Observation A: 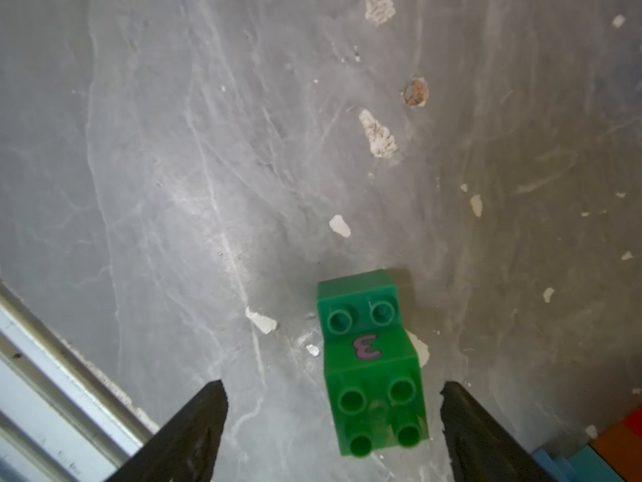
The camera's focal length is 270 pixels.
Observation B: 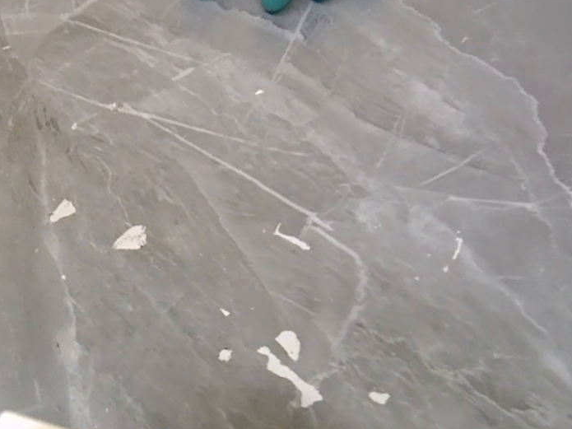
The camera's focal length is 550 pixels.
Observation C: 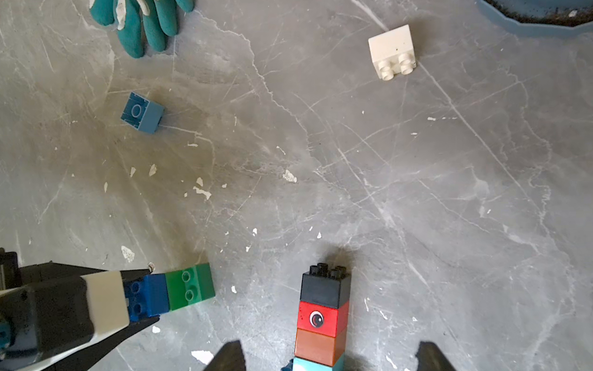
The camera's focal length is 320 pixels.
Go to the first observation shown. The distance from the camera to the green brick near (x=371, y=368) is 8.9 cm.
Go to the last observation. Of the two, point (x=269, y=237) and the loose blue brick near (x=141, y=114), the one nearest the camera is point (x=269, y=237).
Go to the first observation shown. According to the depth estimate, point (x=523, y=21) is 10.3 cm from the camera.
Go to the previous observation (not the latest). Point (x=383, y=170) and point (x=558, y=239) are 6.1 cm apart.
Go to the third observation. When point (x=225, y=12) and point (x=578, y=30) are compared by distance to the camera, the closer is point (x=578, y=30).
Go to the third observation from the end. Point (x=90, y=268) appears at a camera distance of 12.0 cm.
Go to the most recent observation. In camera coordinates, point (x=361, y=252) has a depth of 26.5 cm.
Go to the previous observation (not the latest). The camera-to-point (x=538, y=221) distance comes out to 23.4 cm.
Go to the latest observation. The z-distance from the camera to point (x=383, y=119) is 27.0 cm.
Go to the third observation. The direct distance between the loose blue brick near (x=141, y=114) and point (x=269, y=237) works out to 19.1 cm.
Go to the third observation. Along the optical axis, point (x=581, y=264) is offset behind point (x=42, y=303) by 6.9 cm.
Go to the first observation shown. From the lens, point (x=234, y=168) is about 11.2 cm away.
